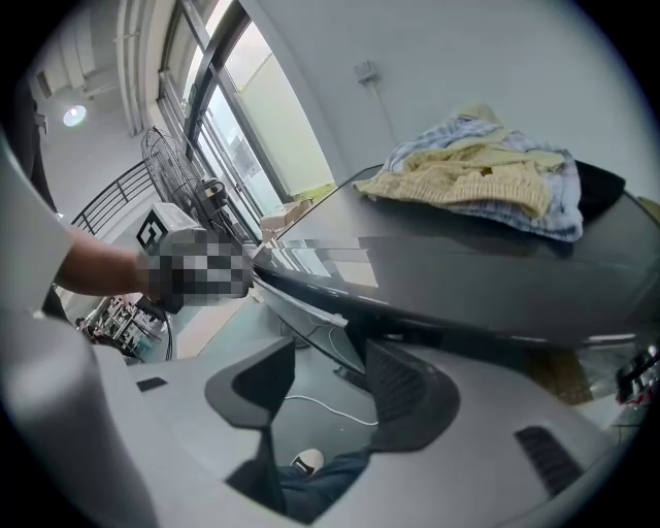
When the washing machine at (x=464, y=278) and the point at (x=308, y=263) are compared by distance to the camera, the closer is the washing machine at (x=464, y=278).
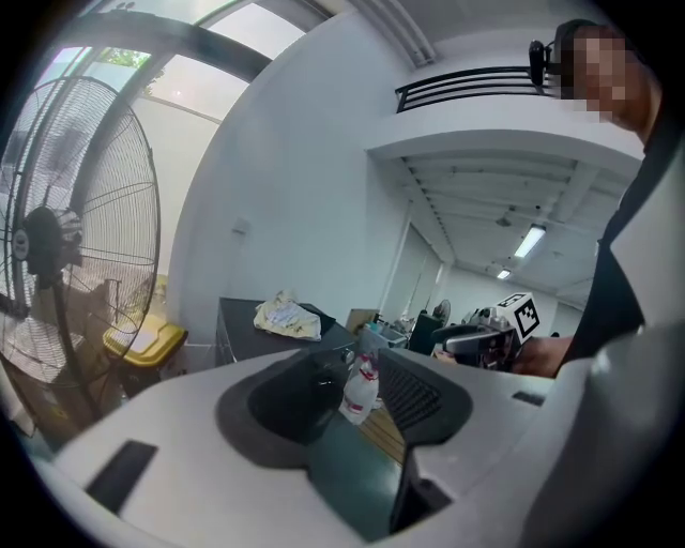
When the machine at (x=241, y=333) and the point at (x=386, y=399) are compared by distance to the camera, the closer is the point at (x=386, y=399).
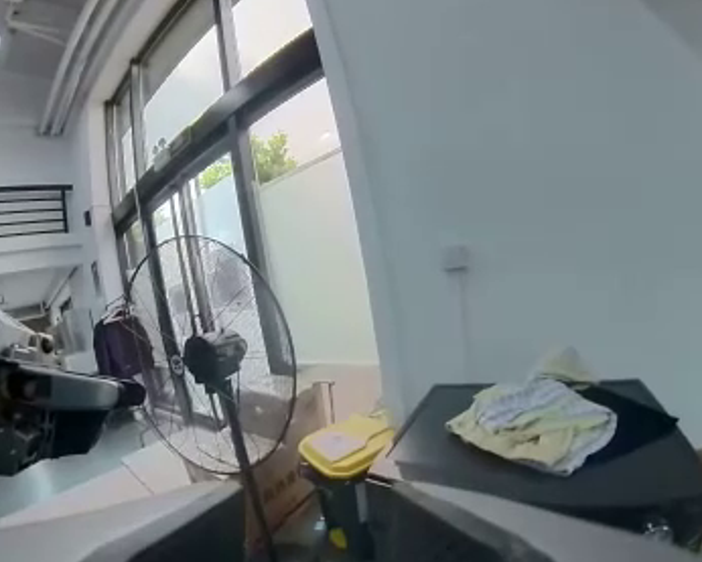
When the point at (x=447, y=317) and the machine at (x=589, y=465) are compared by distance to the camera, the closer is the machine at (x=589, y=465).
